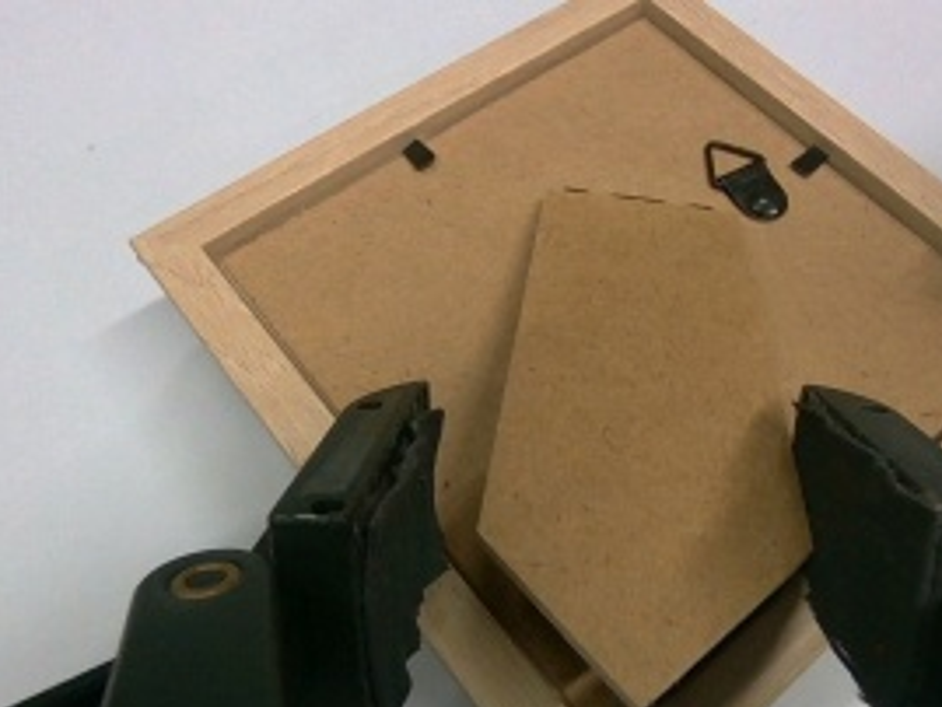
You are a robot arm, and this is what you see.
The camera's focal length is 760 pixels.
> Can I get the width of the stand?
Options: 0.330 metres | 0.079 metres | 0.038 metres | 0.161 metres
0.038 metres
